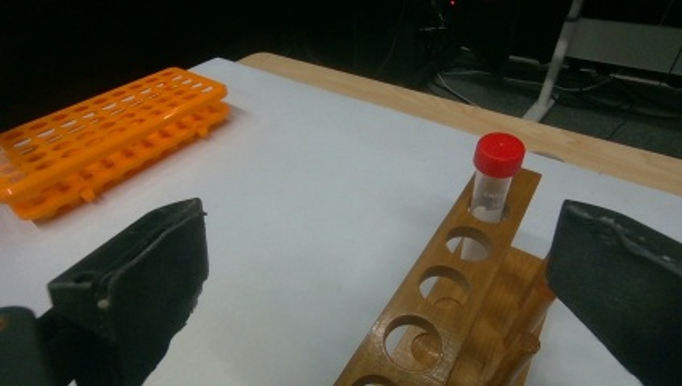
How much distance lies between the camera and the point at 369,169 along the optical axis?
0.359 metres

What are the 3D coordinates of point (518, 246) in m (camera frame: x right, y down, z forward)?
(0.141, 0.043, 0.275)

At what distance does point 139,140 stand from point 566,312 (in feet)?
1.336

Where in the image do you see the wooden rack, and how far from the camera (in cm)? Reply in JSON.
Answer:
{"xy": [449, 296], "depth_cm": 23.1}

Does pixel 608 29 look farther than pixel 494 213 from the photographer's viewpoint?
Yes

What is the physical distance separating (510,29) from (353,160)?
4.637ft

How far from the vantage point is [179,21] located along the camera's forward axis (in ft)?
3.452

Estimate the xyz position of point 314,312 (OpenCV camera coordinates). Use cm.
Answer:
(-1.8, 8.4, 24.5)

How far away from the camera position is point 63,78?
2.573 feet

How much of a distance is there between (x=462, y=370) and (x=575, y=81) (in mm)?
1969

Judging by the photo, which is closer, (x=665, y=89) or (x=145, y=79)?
(x=145, y=79)

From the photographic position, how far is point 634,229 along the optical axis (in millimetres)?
67

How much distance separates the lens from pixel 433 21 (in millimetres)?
1736

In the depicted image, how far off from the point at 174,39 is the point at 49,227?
0.906 metres

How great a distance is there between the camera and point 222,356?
8.91 inches

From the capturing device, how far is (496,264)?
6.49 inches

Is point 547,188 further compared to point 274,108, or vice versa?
point 274,108

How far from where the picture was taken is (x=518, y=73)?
1.865m
